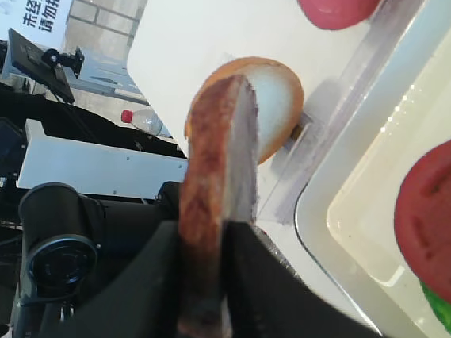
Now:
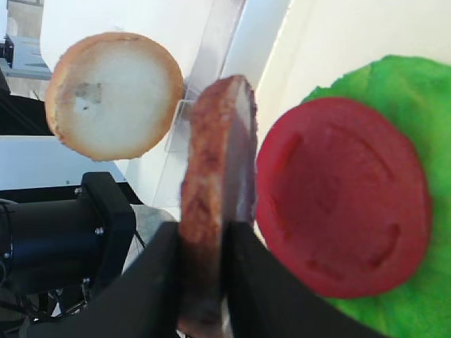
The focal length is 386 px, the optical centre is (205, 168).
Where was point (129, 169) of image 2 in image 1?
hidden
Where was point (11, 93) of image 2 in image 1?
[74, 101]
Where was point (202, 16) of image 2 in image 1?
[328, 53]
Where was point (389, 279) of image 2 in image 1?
out of view
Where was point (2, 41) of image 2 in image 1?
[73, 53]
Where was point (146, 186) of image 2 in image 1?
hidden
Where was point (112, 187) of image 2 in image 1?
hidden
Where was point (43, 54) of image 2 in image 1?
[130, 69]
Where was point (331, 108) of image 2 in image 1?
out of view
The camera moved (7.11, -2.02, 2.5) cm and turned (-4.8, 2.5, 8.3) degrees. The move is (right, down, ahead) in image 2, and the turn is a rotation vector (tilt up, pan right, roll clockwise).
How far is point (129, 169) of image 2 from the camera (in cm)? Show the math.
In image 1: hidden, so can't triangulate
Depth by eye ≈ 39.3 cm
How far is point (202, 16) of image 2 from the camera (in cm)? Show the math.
In image 1: (328, 53)
Lens distortion: small
Without the rotation = (328, 53) rotated by (4.8, -2.5, -8.3) degrees = (293, 3)
Parallax in x = 293 - 202 = 91 px
Pixels from centre = 293 - 205 = 88 px
Depth = (focal length * move right - pixels from centre * move ahead) / parallax = (386 * 7.11 - 88 * 2.5) / 91 = (2744.46 - 220) / 91 = 2524.46 / 91 = 27.7 cm
